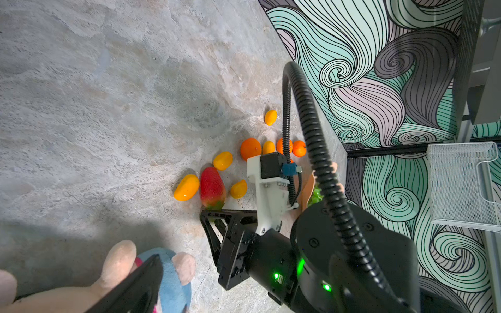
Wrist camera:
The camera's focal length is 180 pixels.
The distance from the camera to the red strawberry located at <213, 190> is 25.7 cm.
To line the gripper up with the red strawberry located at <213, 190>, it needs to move 4.9 cm left.
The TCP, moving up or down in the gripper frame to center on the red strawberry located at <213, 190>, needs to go 6.6 cm down.
